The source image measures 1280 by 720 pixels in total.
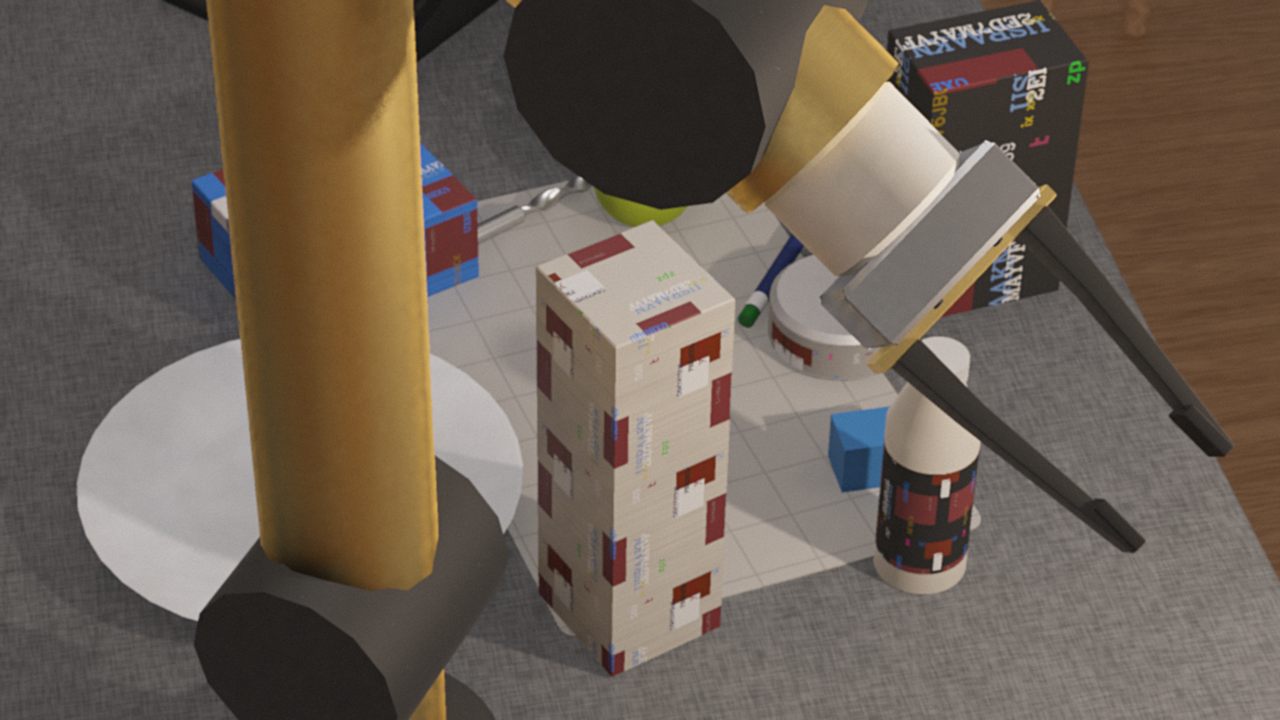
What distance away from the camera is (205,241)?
1.897m

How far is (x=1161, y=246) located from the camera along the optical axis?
3.335m

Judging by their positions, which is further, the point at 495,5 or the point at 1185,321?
the point at 1185,321

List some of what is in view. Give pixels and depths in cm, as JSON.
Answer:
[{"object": "bottle", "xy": [926, 487], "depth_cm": 165.8}, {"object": "pen", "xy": [767, 282], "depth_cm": 189.3}]

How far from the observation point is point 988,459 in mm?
1794

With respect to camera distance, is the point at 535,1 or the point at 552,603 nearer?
the point at 535,1

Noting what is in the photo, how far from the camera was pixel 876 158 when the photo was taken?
1.193 metres

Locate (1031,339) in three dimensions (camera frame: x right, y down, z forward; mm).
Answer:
(233, -12, 1874)

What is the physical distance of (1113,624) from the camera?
169.6cm

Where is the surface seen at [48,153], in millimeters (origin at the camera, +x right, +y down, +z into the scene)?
(-376, -131, 1997)

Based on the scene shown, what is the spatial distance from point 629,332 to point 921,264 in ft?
1.088

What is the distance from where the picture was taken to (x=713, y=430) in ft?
5.209

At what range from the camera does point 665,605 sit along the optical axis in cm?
164.9

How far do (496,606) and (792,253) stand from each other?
0.340 m

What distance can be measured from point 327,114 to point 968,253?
0.264 m

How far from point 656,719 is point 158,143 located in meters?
0.584

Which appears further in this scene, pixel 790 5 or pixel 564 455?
pixel 564 455

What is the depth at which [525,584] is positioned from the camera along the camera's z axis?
171.2 centimetres
